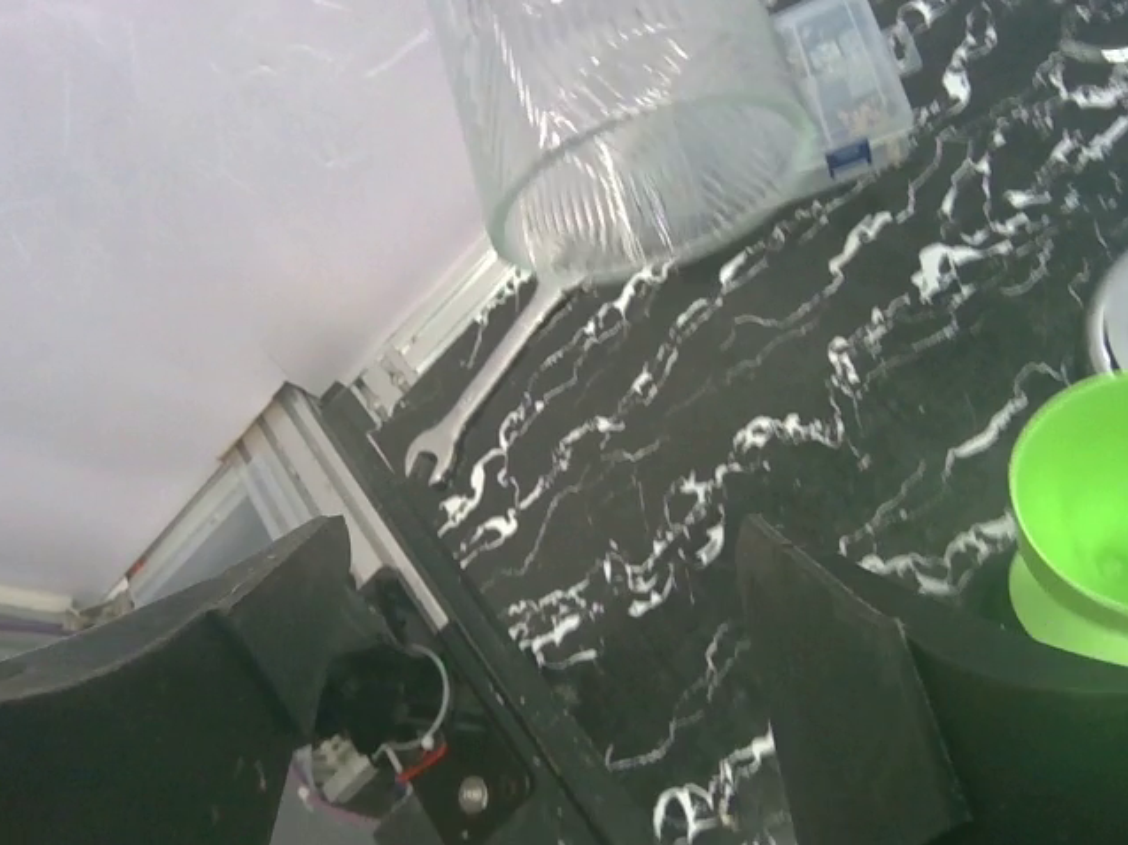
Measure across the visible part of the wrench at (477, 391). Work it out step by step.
Physical span ≈ 16.3 cm
Endpoints: (433, 455), (553, 282)
Apparent span = sqrt((553 - 433)^2 + (455 - 282)^2) = 211 px
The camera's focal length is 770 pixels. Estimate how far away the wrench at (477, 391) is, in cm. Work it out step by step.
Depth = focal length * physical span / apparent span = 770 * 16.3 / 211 = 59.5 cm
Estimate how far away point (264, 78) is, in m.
0.525
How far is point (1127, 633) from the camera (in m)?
0.253
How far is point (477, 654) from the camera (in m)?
0.514
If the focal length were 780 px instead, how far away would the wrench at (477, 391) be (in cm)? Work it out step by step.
Depth = focal length * physical span / apparent span = 780 * 16.3 / 211 = 60.3 cm
